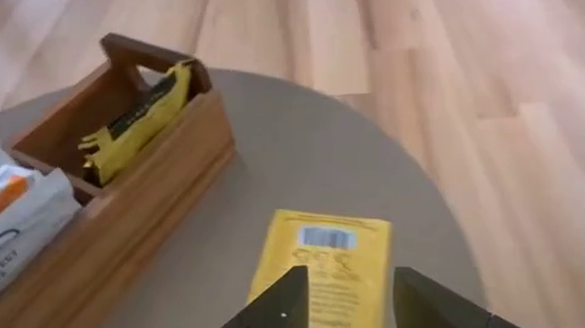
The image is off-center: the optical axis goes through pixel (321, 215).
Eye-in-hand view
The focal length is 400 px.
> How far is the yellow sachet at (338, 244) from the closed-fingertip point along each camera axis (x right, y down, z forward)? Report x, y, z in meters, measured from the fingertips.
(0.000, -0.003, 0.097)
